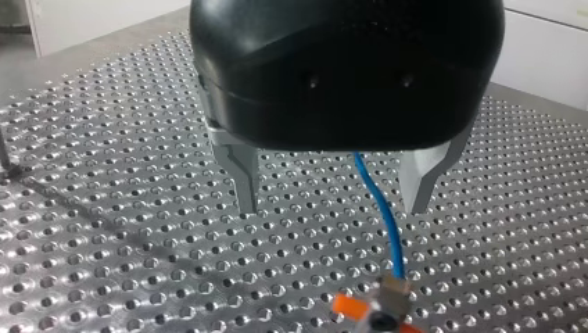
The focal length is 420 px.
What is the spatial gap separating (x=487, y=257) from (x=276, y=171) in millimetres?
184

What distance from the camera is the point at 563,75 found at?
0.985 metres

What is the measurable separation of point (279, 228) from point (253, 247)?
2.9 centimetres

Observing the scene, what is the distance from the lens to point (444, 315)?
0.275 m

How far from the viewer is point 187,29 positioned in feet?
1.956

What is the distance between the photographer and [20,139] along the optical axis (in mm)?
343

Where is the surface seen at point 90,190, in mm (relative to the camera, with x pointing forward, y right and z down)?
(310, -151, 11)

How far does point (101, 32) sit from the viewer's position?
1462mm

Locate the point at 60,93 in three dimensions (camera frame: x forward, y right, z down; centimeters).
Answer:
(40.9, -22.9, -7.9)

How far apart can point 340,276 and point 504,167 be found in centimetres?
25.6

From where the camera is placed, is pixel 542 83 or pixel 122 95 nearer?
pixel 122 95

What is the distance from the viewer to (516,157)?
0.465 metres

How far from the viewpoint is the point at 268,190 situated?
34.5 centimetres

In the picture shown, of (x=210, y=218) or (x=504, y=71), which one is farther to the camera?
(x=504, y=71)

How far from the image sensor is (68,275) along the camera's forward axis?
25.1cm

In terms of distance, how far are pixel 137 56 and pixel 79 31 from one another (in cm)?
120.0

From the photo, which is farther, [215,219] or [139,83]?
[139,83]
